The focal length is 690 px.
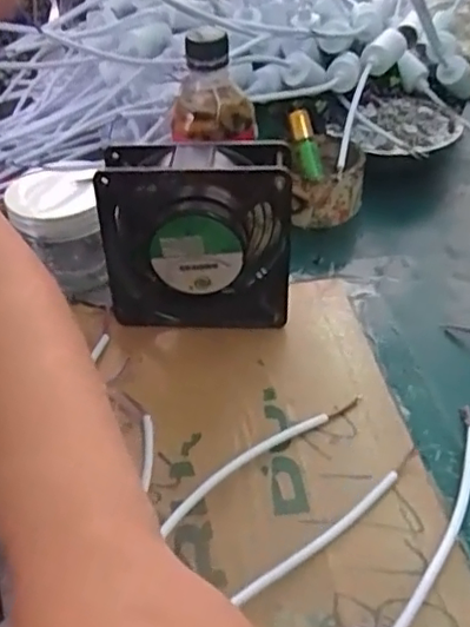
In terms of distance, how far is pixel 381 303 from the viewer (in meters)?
0.512

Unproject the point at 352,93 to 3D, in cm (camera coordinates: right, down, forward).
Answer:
(10.4, -19.6, 62.2)

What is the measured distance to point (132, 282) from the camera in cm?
47.8

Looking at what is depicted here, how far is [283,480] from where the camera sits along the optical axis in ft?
1.245

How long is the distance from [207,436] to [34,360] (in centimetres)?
17.7

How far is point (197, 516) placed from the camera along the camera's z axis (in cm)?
36.2

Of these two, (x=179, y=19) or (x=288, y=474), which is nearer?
(x=288, y=474)

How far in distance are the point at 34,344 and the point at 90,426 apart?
0.159 ft

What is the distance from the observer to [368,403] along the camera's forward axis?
0.419m

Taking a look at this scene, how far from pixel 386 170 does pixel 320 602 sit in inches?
15.55

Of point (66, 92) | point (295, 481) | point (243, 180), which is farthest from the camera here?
point (66, 92)

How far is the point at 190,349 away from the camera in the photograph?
47.2 cm

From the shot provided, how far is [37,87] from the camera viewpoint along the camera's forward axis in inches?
30.85

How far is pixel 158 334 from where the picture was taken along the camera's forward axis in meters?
0.480

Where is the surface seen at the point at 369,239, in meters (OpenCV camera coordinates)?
(0.110, -0.061, 0.579)

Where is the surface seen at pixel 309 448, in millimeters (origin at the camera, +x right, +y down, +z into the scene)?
(42, 77, 395)

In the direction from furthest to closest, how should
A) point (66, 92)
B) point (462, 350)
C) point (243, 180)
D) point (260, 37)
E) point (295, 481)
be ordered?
point (66, 92), point (260, 37), point (462, 350), point (243, 180), point (295, 481)

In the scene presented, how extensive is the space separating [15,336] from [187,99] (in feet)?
0.844

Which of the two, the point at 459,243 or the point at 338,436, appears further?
the point at 459,243

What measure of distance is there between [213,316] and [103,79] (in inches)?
11.47

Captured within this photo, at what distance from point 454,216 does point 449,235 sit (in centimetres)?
2.4

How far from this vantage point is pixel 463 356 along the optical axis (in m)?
0.466

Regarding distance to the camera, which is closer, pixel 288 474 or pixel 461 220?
pixel 288 474
